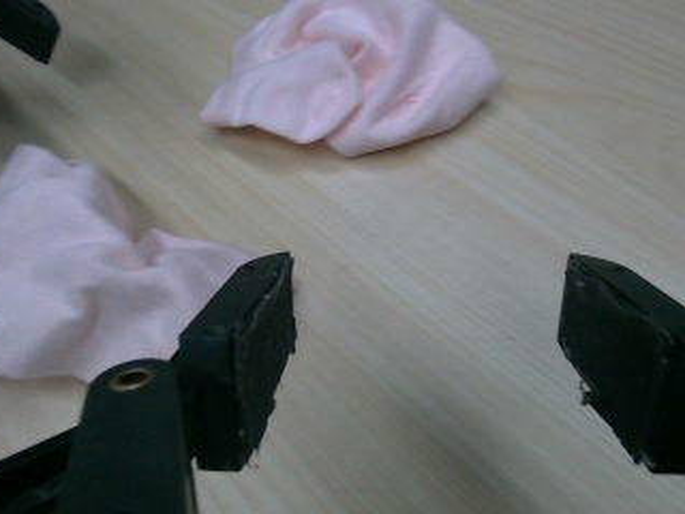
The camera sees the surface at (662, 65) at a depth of 0.196 metres.
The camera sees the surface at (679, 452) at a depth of 0.065 metres.
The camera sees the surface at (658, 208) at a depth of 0.163 metres.
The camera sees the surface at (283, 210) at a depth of 0.188 metres.
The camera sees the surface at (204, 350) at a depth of 0.069 metres.
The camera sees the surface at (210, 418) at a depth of 0.071 metres.
